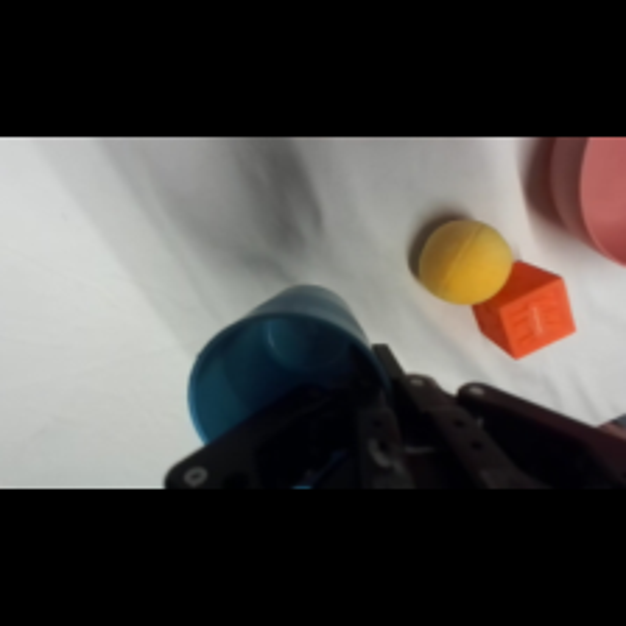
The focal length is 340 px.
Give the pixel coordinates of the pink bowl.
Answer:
(588, 194)

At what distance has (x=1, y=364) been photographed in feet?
1.017

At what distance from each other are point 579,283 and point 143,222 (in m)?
0.398

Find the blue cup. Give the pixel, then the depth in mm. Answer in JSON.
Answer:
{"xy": [275, 367], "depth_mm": 189}

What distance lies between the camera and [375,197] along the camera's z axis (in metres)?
0.278

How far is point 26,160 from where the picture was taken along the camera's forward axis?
0.248 m

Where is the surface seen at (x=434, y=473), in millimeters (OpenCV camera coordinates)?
(30, 39, 84)

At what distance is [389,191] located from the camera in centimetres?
27.7

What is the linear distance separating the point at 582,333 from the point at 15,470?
61.4 centimetres

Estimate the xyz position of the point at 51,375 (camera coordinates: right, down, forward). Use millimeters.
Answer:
(-248, 56, 319)

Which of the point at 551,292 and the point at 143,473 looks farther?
the point at 143,473

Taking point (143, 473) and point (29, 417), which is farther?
point (143, 473)

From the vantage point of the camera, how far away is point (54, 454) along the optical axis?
0.356 meters

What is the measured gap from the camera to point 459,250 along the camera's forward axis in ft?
0.822

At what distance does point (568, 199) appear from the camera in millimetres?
243

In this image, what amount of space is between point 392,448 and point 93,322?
12.17 inches

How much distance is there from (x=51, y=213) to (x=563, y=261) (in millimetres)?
440

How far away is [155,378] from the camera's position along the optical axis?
12.98 inches

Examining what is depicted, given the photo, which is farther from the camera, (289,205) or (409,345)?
(409,345)
